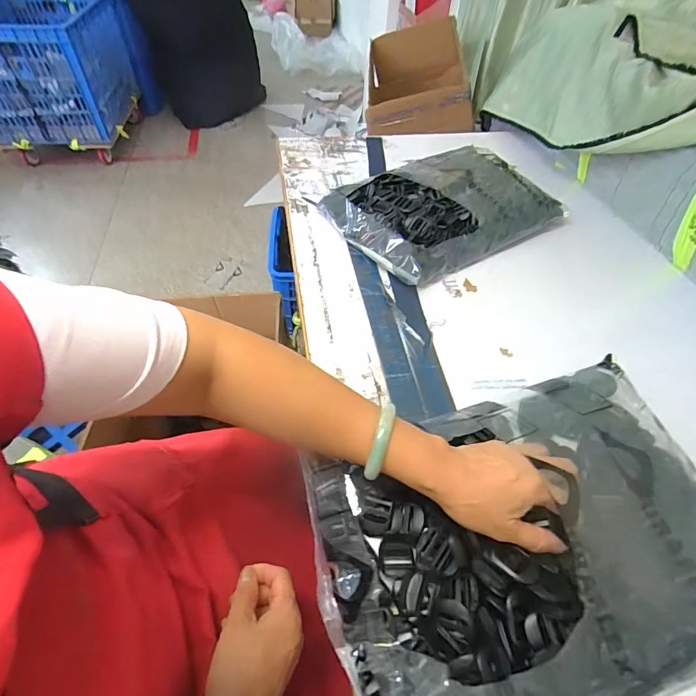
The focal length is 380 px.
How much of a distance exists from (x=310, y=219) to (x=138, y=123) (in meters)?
2.311

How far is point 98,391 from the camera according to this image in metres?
0.242

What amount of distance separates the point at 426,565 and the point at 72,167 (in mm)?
2526

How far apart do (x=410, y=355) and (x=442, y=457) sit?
0.630 feet

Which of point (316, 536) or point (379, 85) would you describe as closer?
point (316, 536)

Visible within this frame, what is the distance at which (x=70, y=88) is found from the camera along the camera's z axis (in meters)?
1.769

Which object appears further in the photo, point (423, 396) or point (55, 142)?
point (55, 142)

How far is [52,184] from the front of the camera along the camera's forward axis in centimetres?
201.1

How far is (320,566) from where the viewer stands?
13.24 inches

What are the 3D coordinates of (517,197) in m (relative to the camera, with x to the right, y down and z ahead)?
(0.290, -0.256, 0.656)

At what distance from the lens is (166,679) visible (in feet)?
0.936

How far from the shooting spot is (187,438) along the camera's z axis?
18.67 inches

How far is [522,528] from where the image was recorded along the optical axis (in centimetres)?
32.6

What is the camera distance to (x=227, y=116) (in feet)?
8.068

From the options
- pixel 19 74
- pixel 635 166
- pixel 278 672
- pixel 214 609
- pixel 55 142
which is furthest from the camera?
pixel 55 142

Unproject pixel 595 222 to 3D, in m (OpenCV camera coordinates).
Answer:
(0.529, -0.267, 0.821)

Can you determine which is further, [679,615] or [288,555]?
[288,555]

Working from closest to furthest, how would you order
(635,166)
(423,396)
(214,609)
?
(214,609) → (423,396) → (635,166)

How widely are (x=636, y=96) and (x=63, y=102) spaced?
227.4 centimetres

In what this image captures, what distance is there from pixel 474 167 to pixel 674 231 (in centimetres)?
34.1

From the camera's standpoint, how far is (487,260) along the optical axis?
639 millimetres

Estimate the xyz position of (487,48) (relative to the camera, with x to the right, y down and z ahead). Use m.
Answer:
(0.505, -1.081, 1.388)

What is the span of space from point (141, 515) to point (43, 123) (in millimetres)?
2323
